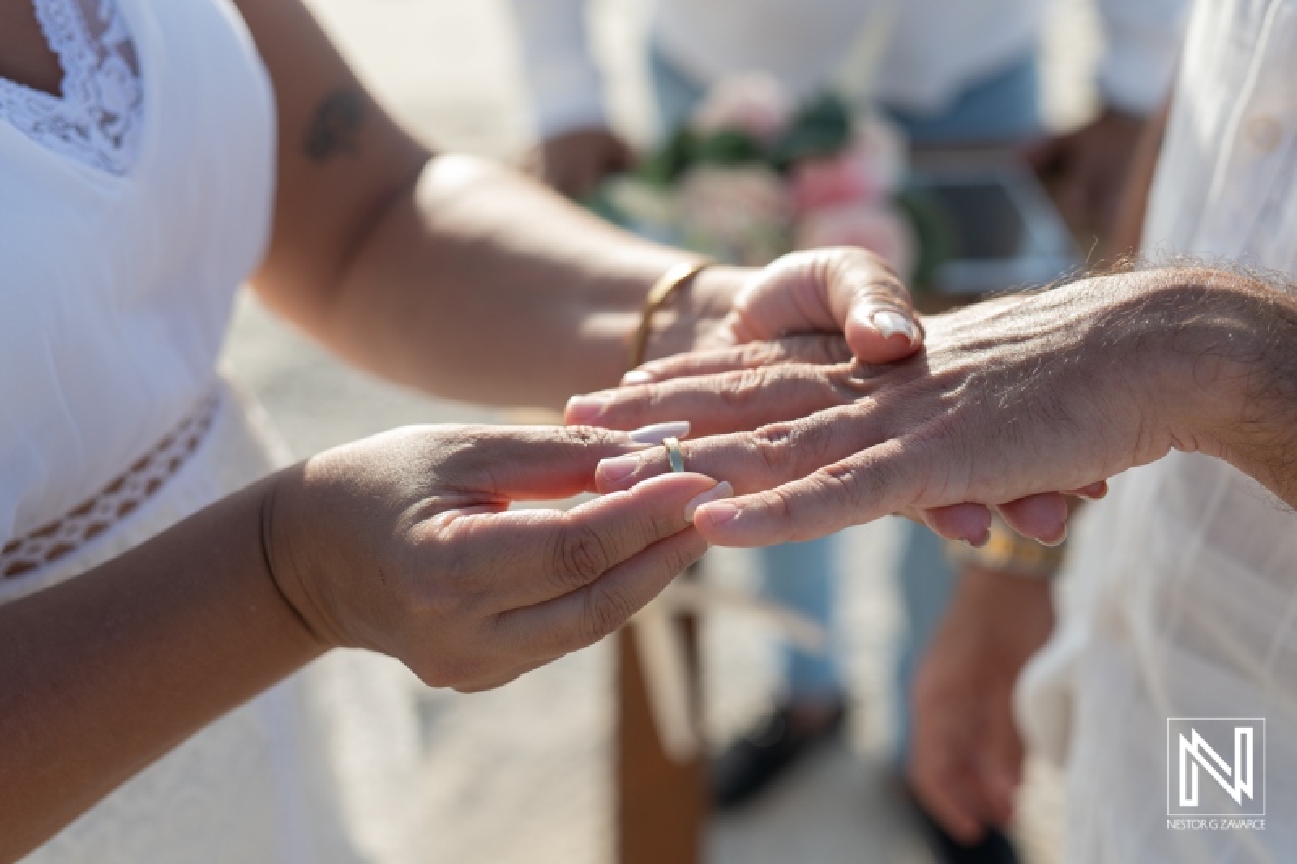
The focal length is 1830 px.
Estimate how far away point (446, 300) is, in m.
1.096
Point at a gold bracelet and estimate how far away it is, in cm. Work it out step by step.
Location: (1007, 555)
Endpoints: (945, 547), (1062, 560)
Size in the image = √((1062 − 945)² + (560 − 547)²) = 118 px
True size ≈ 7.9 cm
Distance = focal length × true size ÷ size in the image = 1830 × 7.9 ÷ 118 = 122.5 cm
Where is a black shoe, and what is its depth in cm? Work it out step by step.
Location: (767, 754)
Endpoints: (712, 791), (843, 704)
Size in the image = √((843 − 712)² + (791 − 704)²) = 157 px
True size ≈ 15.0 cm
Distance = focal length × true size ÷ size in the image = 1830 × 15.0 ÷ 157 = 174.8 cm
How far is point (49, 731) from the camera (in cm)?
87.4
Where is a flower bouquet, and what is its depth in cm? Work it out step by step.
Location: (769, 179)
Endpoints: (597, 192), (902, 179)
Size in the image = √((902 − 597)² + (192 − 179)²) = 305 px
True size ≈ 24.2 cm
Distance = focal length × true size ÷ size in the image = 1830 × 24.2 ÷ 305 = 145.2 cm
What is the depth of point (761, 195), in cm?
143.4
